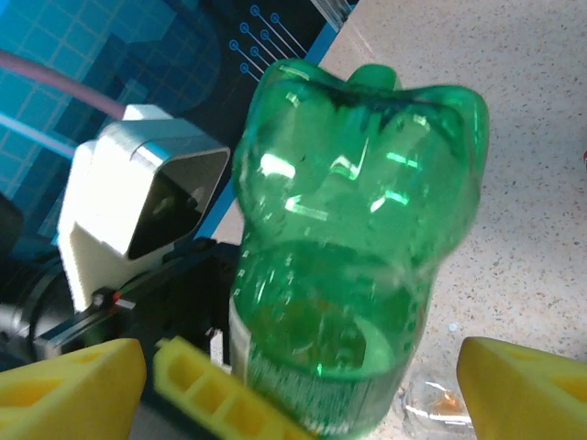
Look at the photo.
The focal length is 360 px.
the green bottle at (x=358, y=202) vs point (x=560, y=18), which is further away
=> Point (x=560, y=18) is farther.
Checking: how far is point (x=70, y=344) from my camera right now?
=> That's 11.6 cm.
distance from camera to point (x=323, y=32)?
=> It's about 73.6 cm away.
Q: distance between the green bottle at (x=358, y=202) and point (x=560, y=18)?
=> Estimated: 46.4 cm.
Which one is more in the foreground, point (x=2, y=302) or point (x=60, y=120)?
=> It looks like point (x=2, y=302) is nearer.
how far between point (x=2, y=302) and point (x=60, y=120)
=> About 49.7 cm.
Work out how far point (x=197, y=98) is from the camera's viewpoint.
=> Estimated at 64.8 cm.
